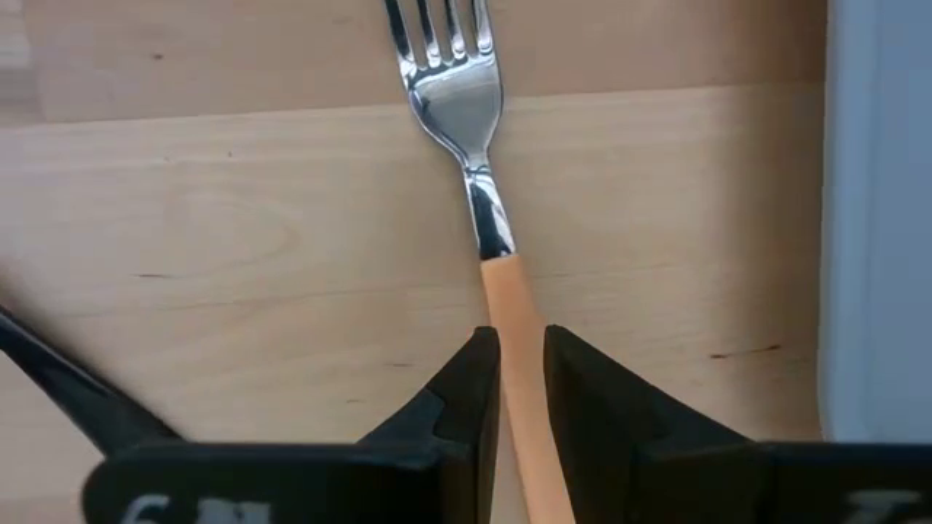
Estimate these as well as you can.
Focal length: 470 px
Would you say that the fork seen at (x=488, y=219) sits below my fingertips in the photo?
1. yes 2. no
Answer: 2.
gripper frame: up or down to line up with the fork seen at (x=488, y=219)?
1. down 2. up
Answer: 2.
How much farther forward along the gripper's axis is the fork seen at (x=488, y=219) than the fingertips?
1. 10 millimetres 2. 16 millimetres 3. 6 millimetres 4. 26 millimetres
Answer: 4.
